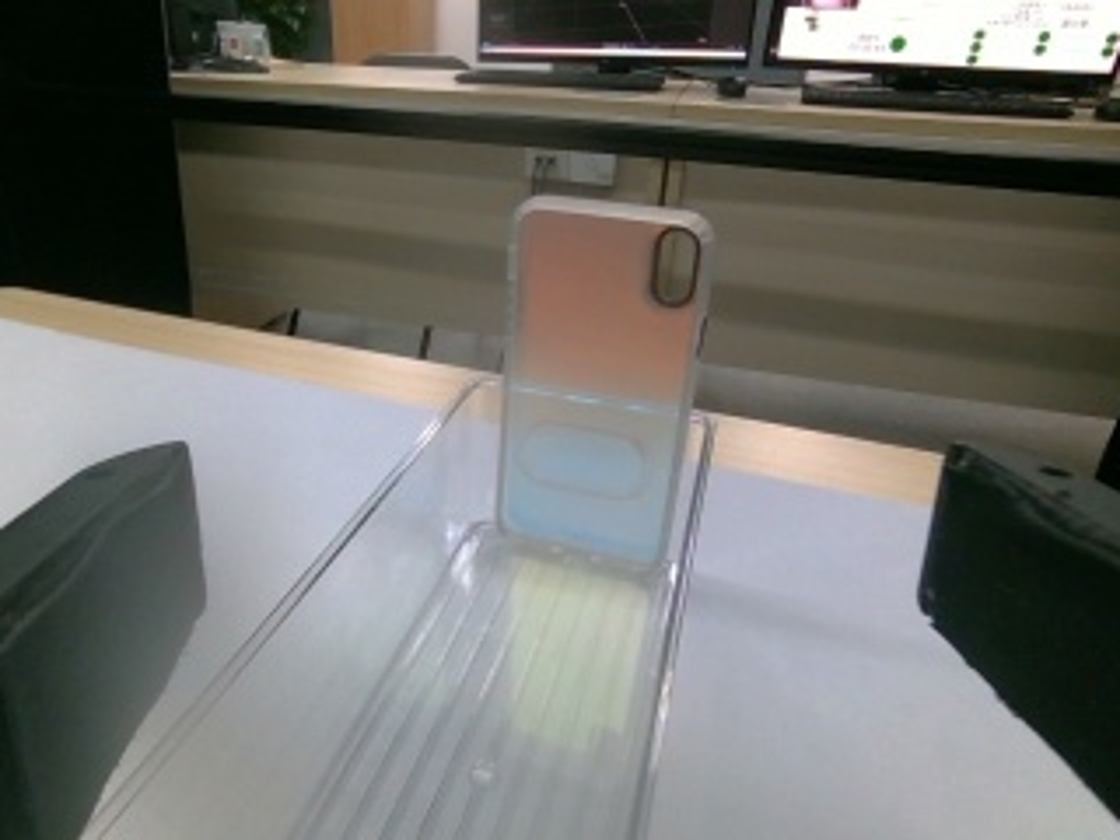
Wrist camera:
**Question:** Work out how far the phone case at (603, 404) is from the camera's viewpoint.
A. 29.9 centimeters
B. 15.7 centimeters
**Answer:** A. 29.9 centimeters

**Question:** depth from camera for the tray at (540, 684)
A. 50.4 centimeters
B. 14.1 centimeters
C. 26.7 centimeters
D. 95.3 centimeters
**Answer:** C. 26.7 centimeters

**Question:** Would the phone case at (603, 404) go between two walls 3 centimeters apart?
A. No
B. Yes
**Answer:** A. No

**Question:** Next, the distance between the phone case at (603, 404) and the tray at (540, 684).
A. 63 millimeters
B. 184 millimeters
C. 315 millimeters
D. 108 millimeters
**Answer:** D. 108 millimeters

